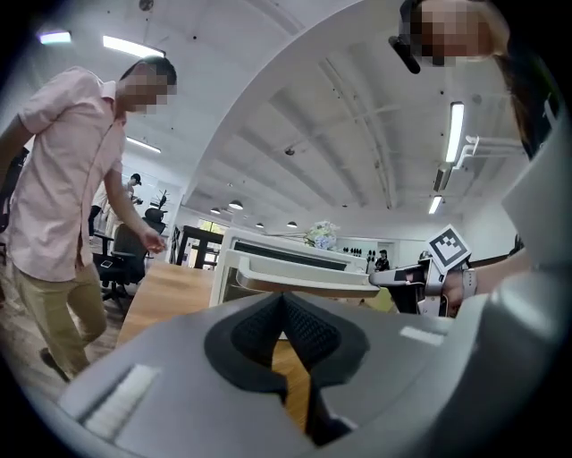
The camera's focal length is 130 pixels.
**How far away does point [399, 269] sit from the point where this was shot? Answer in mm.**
200

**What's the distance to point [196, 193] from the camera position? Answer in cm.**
564.8

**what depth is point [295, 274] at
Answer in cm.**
23.8

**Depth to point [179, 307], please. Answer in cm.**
32.1

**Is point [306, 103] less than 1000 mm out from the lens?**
No.

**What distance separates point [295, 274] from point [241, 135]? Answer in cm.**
405.2

